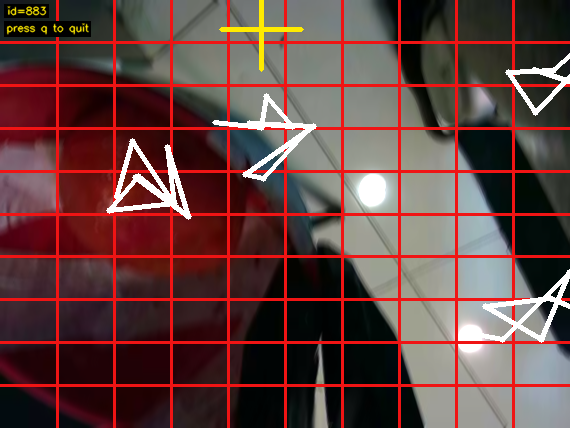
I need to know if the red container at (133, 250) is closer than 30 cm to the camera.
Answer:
yes
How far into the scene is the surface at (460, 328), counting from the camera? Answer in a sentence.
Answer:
The distance between the lens and the surface at (460, 328) is 84.5 cm.
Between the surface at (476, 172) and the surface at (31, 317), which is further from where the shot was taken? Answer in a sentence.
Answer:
Between the surface at (31, 317) and the surface at (476, 172), the greater distance from the camera belongs to the surface at (476, 172).
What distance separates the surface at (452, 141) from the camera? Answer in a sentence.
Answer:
The photo places the surface at (452, 141) at a depth of 67.4 cm.
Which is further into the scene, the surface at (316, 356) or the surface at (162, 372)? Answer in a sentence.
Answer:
Of the surface at (316, 356) and the surface at (162, 372), the camera is farther from the surface at (162, 372).
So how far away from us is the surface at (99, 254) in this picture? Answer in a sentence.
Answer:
Along the camera's viewing axis, the surface at (99, 254) is 15.2 cm out.
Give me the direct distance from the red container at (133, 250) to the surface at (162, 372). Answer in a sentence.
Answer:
The straight-line distance between the red container at (133, 250) and the surface at (162, 372) is 5.1 cm.
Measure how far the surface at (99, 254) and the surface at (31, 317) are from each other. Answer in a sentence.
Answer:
The vector from the surface at (99, 254) to the surface at (31, 317) has a length of 3.3 cm.
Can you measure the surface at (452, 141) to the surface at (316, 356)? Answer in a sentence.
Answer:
The vector from the surface at (452, 141) to the surface at (316, 356) has a length of 69.5 cm.
